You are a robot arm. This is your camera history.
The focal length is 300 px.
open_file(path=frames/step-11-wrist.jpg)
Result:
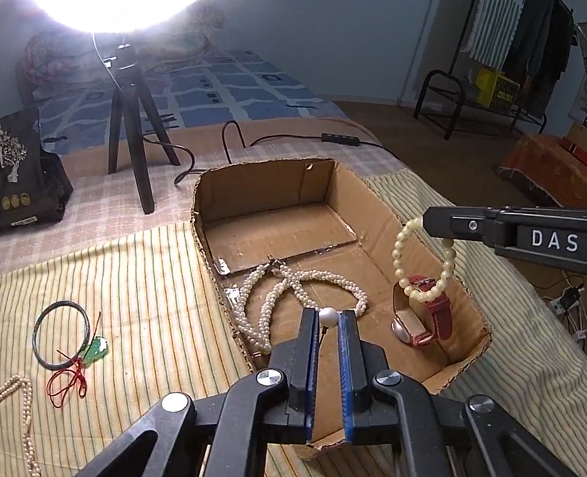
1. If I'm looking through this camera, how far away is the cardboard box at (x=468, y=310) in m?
It's 0.210 metres away.
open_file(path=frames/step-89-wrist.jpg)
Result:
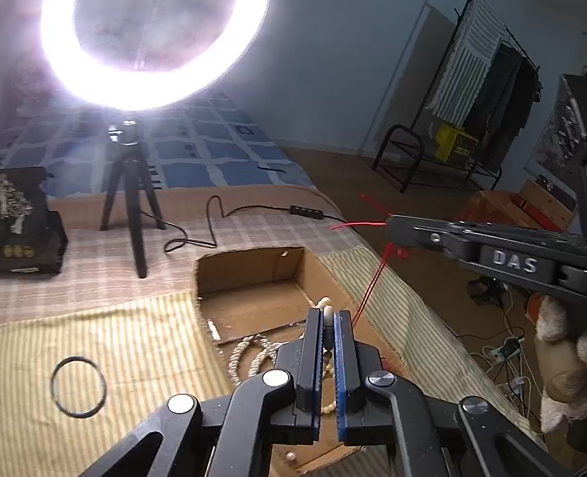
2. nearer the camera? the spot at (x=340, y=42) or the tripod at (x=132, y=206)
The tripod at (x=132, y=206).
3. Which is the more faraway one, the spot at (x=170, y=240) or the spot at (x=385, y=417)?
The more distant is the spot at (x=170, y=240).
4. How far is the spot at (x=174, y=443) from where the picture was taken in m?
I'd estimate 0.054 metres.
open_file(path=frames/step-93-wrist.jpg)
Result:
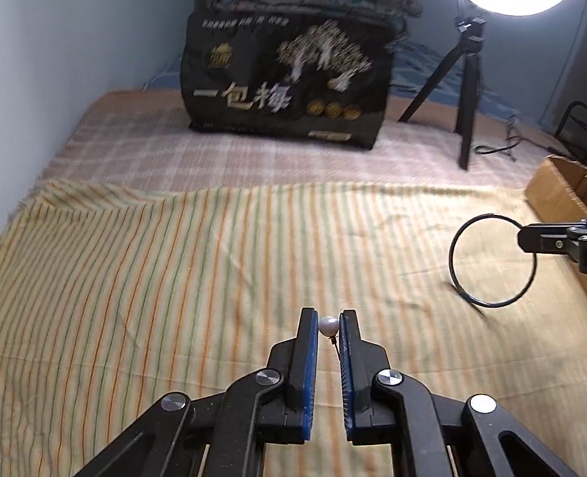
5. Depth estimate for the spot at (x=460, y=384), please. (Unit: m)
That's 0.156 metres.
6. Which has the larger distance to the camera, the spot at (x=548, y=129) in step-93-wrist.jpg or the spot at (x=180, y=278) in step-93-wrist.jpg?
That would be the spot at (x=548, y=129) in step-93-wrist.jpg.
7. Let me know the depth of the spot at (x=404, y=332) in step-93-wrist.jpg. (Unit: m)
Somewhere near 0.183 metres.
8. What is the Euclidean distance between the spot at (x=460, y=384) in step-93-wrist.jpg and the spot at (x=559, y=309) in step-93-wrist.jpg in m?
0.140 metres or so.
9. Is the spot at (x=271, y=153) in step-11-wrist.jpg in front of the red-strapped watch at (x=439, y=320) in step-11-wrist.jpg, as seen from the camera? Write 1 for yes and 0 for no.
0
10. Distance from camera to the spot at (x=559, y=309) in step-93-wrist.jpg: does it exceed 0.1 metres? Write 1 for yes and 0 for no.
1
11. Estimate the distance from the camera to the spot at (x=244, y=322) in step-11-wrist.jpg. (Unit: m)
That's 0.213 metres.
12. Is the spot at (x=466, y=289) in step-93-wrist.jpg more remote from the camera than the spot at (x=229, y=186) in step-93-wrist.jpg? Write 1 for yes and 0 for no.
0
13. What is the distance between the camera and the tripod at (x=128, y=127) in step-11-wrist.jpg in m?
About 0.303 metres.
